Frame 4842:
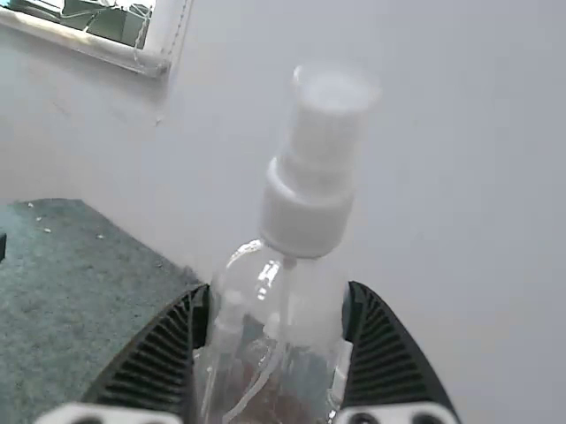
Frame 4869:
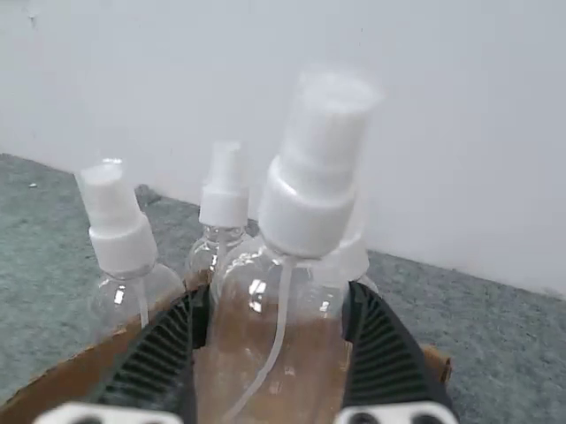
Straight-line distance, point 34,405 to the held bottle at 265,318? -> Close to 13.5 cm.
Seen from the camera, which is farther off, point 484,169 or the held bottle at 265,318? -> Point 484,169, it's more distant.
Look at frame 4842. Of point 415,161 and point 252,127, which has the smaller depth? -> Point 415,161 is the nearer one.
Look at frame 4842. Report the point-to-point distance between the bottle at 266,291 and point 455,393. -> The distance is about 38.0 cm.
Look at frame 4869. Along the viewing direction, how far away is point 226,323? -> The camera is 11.5 cm from point 226,323.
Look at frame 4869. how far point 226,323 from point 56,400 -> About 12.7 cm apart.
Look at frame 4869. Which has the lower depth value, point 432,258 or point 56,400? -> Closer: point 56,400
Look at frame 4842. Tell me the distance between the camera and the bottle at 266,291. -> 11.2 cm.
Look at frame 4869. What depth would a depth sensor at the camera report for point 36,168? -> 54.6 cm.
